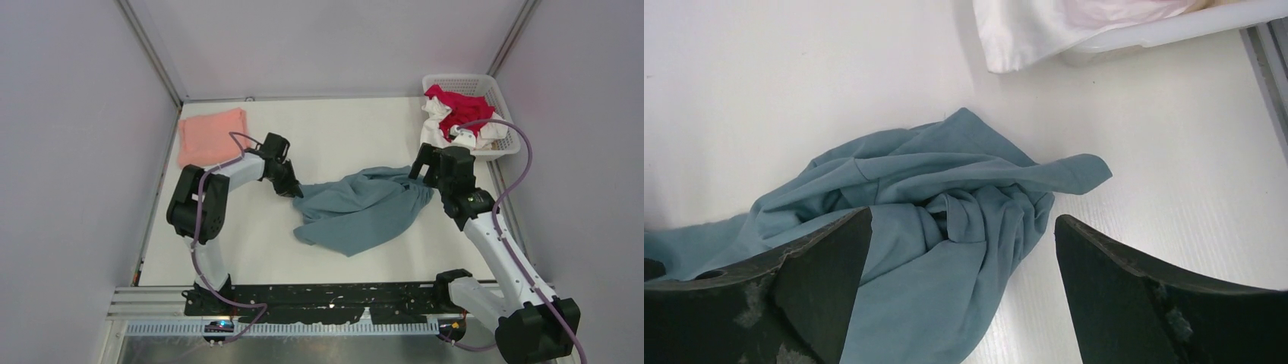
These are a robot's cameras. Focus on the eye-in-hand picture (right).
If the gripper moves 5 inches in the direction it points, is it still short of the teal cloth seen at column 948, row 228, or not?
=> No.
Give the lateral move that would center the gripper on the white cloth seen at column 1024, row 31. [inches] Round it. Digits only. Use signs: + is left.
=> -2
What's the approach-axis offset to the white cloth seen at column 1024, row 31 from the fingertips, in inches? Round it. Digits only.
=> 7
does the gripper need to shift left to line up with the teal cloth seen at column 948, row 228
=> Yes.
